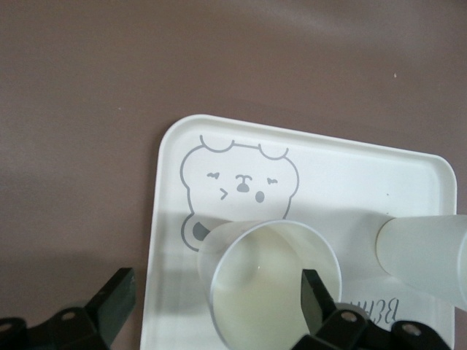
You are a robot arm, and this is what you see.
the tray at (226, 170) observed depth (centimeters)	23
horizontal and vertical fingertip correction for the tray (centimeters; positive means right and down)	[0, -6]
